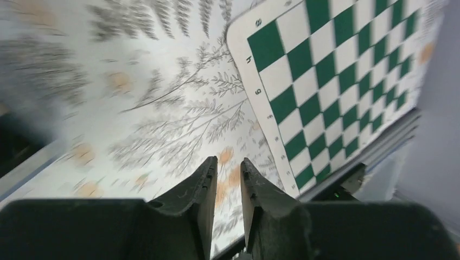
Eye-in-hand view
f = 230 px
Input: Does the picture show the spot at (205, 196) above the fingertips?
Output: No.
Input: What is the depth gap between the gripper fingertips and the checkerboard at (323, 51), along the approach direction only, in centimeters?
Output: Looks like 16.7 cm.
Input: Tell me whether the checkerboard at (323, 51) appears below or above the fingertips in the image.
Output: The checkerboard at (323, 51) appears above the fingertips in the image.
